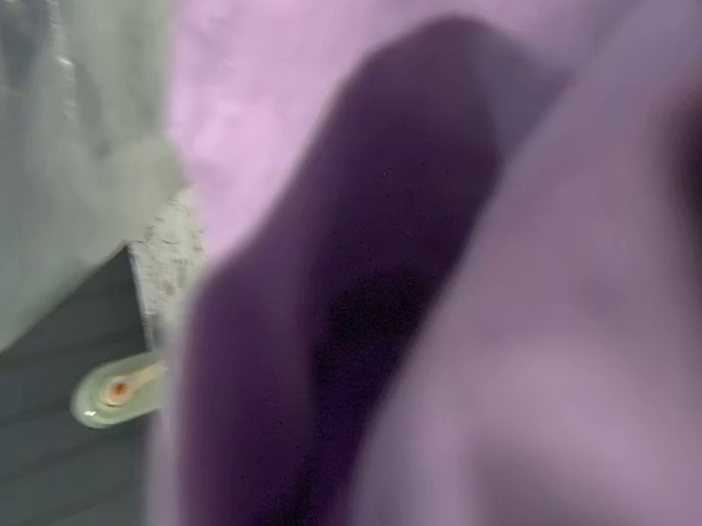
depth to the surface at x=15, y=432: 28.5 inches
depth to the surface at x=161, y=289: 25.1 inches
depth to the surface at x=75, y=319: 30.4 inches
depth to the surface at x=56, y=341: 29.9 inches
